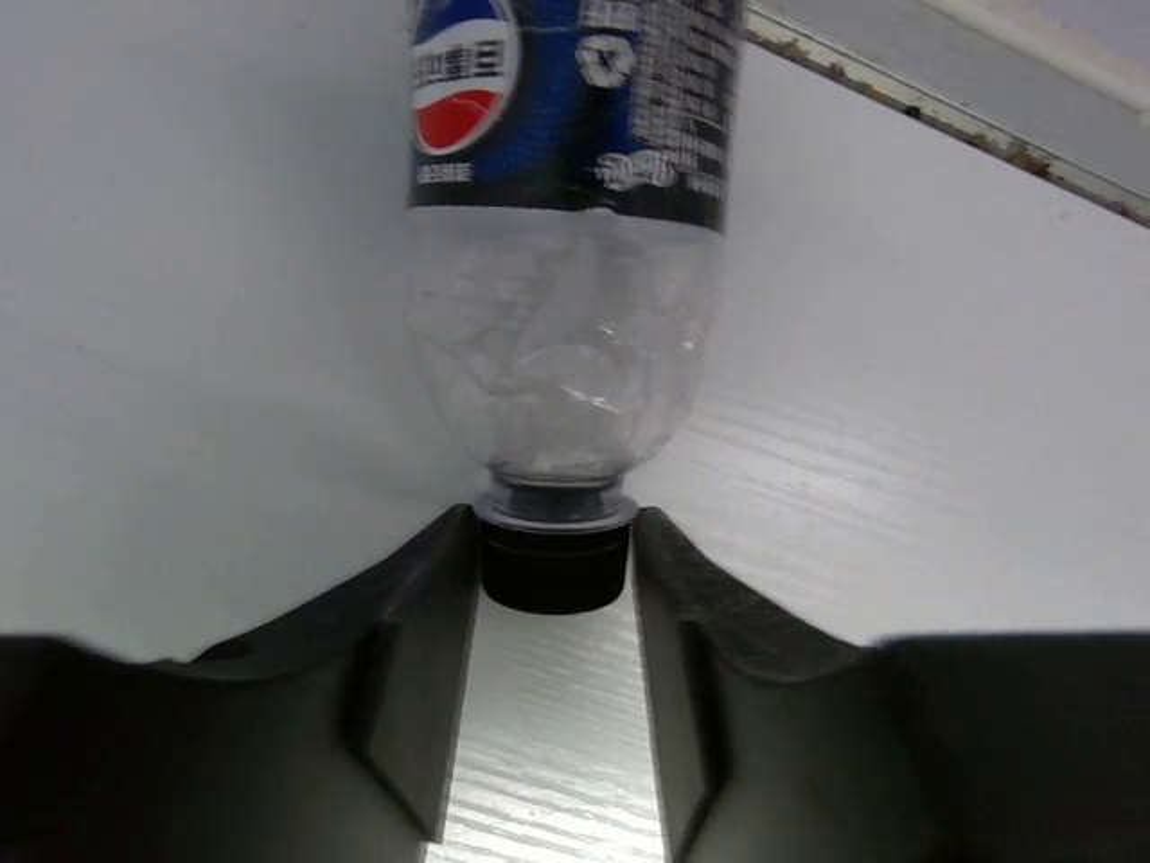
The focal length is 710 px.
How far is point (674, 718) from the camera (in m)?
0.081
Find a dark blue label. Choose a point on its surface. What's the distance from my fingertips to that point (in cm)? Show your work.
Where the fingertips would meet: pixel (552, 518), depth ≈ 14.9 cm
Dark blue label: pixel (557, 103), depth ≈ 10.3 cm
Ahead = object depth - fingertip depth = 10.3 - 14.9 = -4.6 cm
Right of the fingertips ≈ 0.3 cm
Down from the fingertips ≈ -6.6 cm
Total distance = sqrt(ahead^2 + right^2 + down^2) = sqrt((-4.6)^2 + 0.3^2 + (-6.6)^2) = 8.1 cm
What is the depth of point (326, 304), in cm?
14.6
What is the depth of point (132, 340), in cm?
14.0
